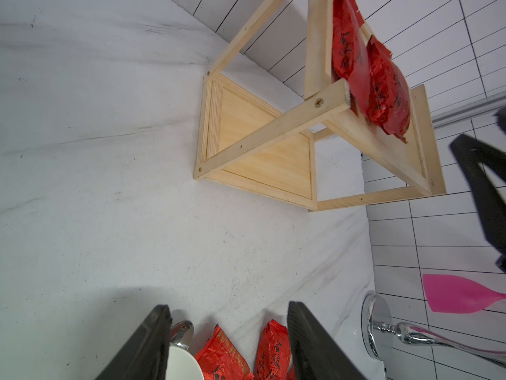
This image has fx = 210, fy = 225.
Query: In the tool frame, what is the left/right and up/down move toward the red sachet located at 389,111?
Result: The gripper should go 154 millimetres right and 60 millimetres up.
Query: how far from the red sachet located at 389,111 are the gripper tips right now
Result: That's about 221 millimetres.
